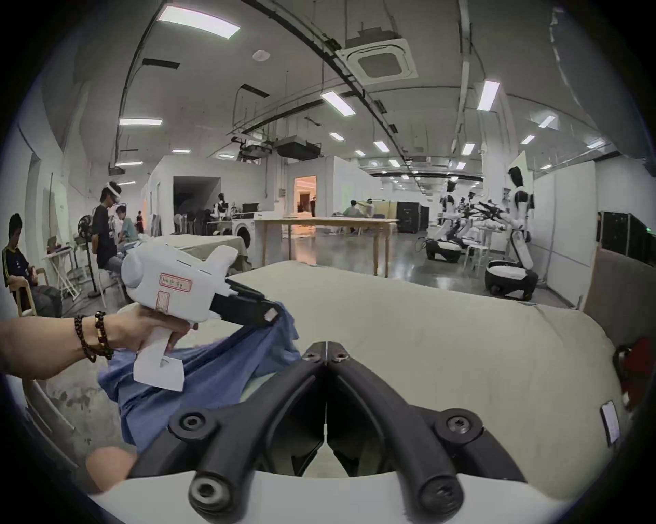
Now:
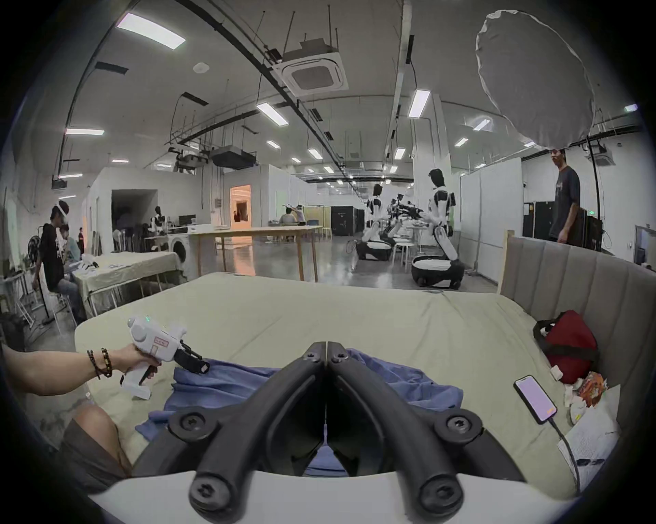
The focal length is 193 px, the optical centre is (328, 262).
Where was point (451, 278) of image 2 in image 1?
[524, 289]
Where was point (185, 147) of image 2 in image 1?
[248, 137]
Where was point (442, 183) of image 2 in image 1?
[521, 183]
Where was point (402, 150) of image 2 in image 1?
[470, 146]
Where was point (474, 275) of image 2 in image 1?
[543, 288]
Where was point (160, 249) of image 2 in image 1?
[222, 234]
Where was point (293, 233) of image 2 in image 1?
[371, 224]
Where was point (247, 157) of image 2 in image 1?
[312, 148]
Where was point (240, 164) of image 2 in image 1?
[305, 155]
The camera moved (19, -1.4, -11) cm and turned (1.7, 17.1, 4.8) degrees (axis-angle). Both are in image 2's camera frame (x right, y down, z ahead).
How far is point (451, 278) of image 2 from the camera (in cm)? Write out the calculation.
Same point in image 1: (524, 289)
Lens distortion: too large to triangulate
Depth by eye ≈ 210.2 cm
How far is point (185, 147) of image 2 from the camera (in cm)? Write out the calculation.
Same point in image 1: (248, 137)
Lens distortion: too large to triangulate
Depth by eye ≈ 444.7 cm
